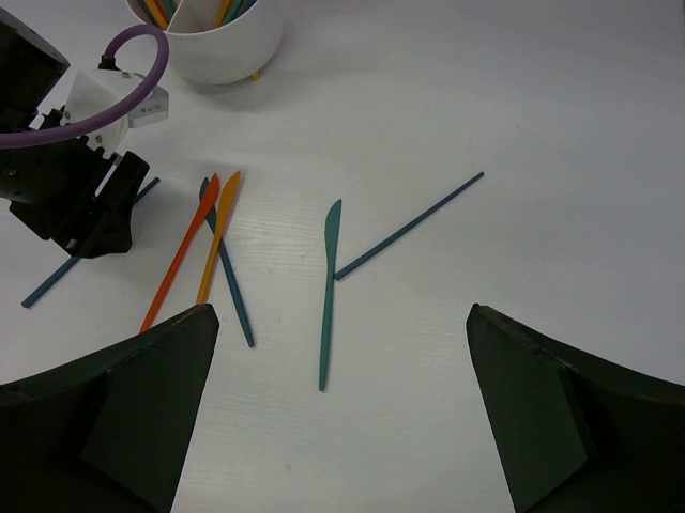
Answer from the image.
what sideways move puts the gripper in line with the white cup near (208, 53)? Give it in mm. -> 131 millimetres to the left.
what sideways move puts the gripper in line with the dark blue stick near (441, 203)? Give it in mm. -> 102 millimetres to the right.
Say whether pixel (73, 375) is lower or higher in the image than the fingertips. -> Pixel (73, 375) is lower in the image.
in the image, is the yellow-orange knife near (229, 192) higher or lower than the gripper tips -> In the image, the yellow-orange knife near (229, 192) appears higher than the gripper tips.
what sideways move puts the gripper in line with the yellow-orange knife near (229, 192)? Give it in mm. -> 116 millimetres to the left.
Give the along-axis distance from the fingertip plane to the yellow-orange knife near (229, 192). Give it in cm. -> About 25.4 centimetres, forward only.
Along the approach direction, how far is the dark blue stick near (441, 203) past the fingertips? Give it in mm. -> Estimated 238 millimetres.
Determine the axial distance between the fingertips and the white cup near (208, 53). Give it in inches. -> Roughly 13.2 inches ahead of the tips.
